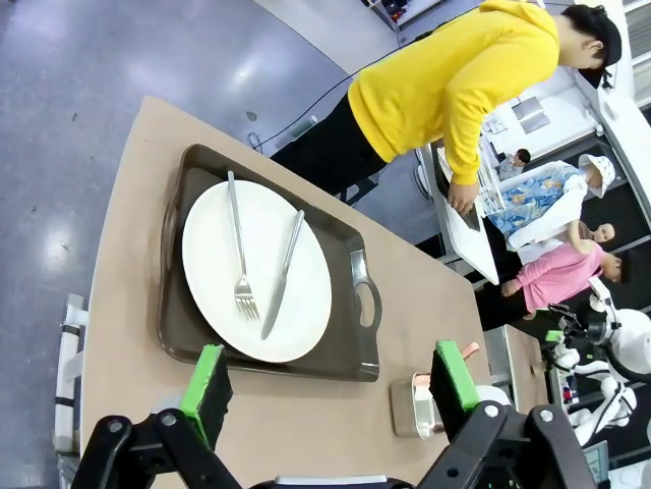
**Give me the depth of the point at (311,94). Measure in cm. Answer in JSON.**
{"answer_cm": 251.4}

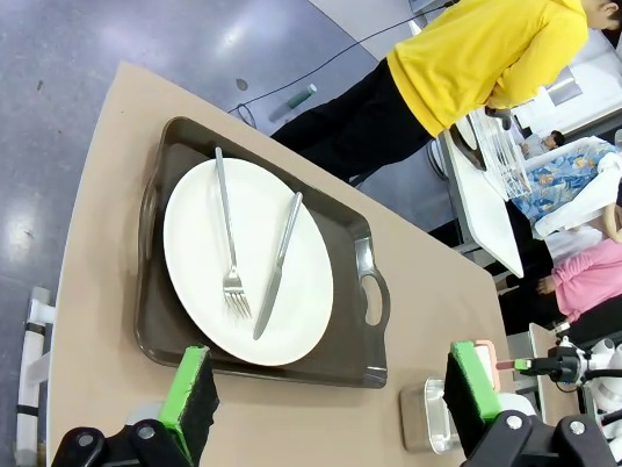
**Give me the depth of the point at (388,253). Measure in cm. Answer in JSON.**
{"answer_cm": 77.6}

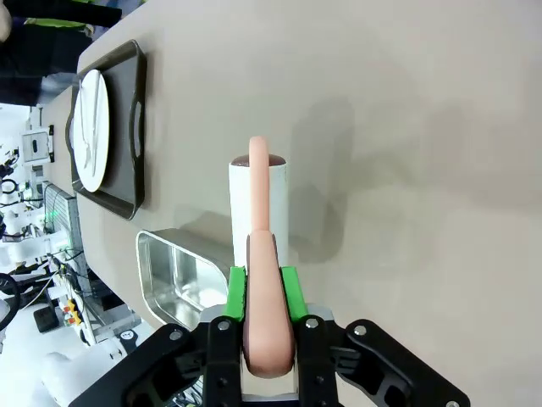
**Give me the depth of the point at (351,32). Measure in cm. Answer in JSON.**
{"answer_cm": 21.5}

